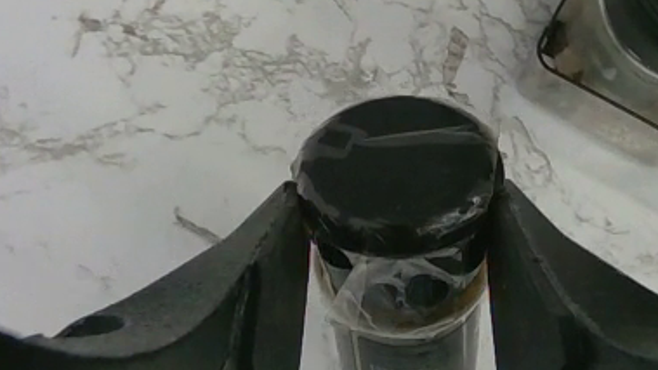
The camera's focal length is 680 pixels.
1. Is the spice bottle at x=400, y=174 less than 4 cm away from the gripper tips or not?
yes
